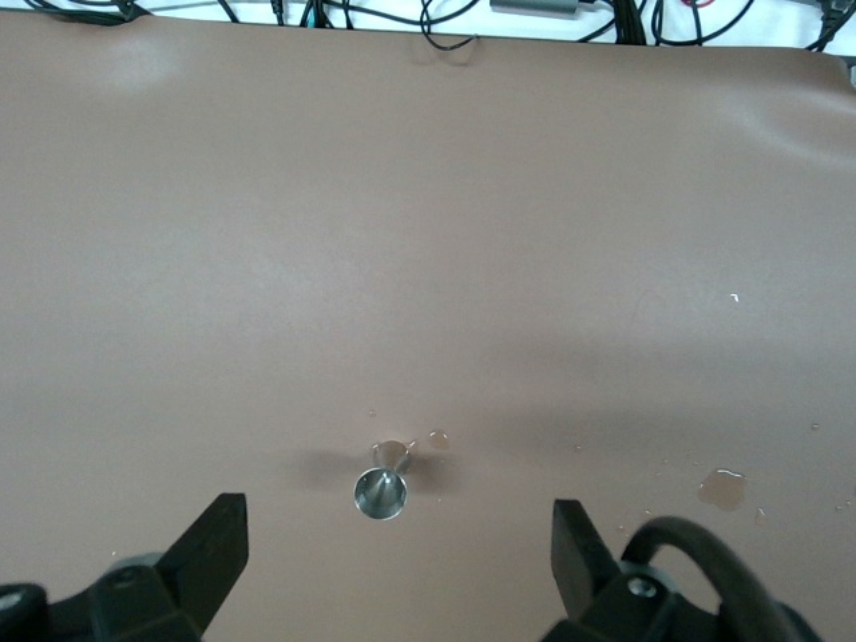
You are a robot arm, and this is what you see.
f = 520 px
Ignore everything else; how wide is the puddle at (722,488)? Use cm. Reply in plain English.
For the puddle at (722,488), the width is 4.9 cm.
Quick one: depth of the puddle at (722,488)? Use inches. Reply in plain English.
Relative to the camera, the puddle at (722,488) sits at a depth of 22.9 in.
